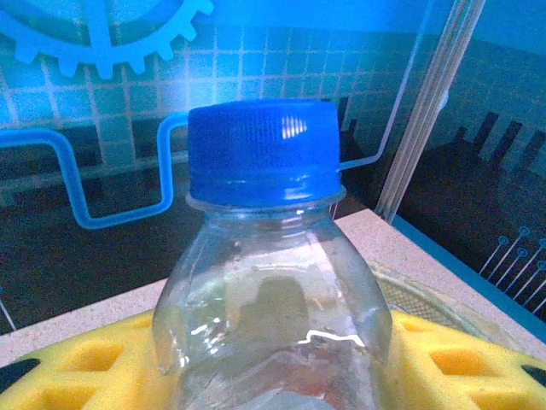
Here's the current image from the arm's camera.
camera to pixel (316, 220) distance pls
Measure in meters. Looking through the camera, pixel (316, 220) is about 0.079 m away.
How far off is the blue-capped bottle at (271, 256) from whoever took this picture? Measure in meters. Looking through the camera, the blue-capped bottle at (271, 256) is about 0.073 m away.
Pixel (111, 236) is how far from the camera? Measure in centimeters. Pixel (111, 236) is at a depth of 47.8 cm.
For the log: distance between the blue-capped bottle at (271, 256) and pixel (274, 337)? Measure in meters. The blue-capped bottle at (271, 256) and pixel (274, 337) sit about 0.017 m from each other.
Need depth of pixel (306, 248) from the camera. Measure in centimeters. Seen from the camera, pixel (306, 248) lies at a depth of 7.5 cm.
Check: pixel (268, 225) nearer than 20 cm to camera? yes
